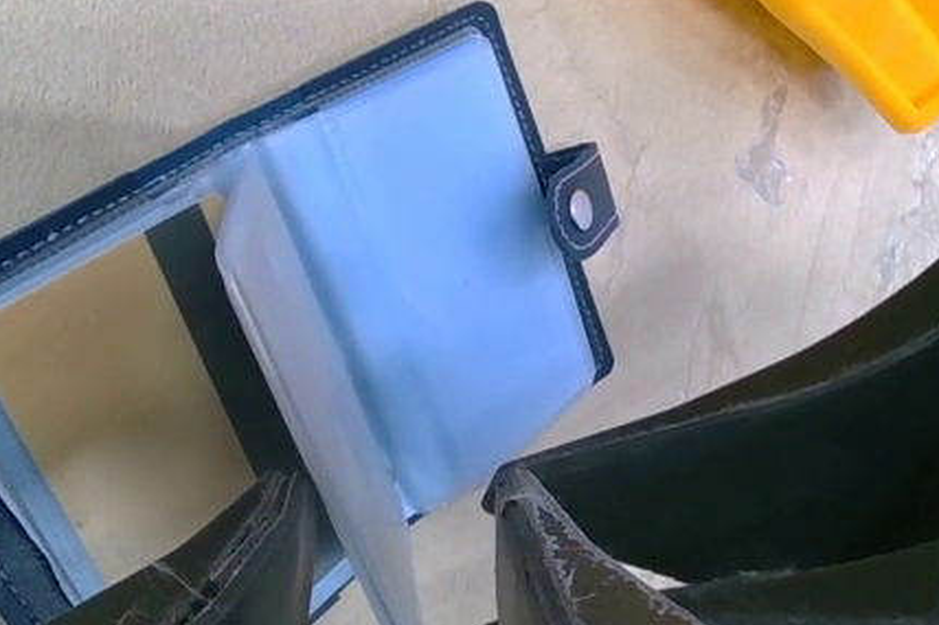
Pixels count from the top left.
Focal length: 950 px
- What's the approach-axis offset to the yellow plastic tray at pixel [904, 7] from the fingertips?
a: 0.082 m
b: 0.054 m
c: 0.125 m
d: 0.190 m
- d
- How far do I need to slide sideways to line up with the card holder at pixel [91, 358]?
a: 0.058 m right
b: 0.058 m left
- b
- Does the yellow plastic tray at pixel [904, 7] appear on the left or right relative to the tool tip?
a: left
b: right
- b
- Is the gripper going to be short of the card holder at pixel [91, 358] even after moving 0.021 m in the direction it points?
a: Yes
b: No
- a
